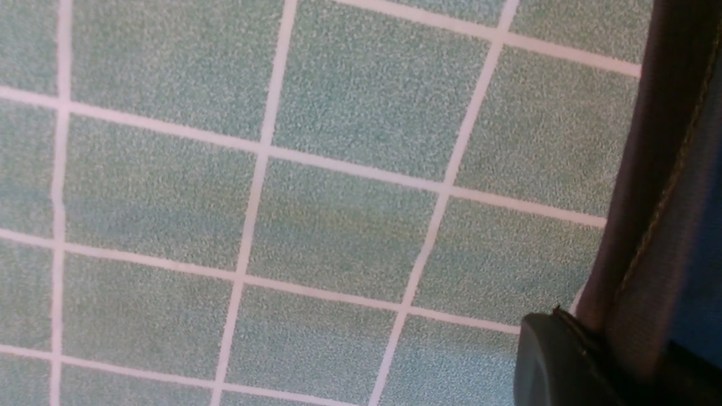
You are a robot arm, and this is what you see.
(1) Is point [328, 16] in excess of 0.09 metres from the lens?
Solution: yes
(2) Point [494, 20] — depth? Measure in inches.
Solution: about 5.8 inches
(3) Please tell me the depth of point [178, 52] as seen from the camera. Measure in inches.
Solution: about 5.8 inches
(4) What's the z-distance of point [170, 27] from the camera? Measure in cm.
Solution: about 14.5 centimetres
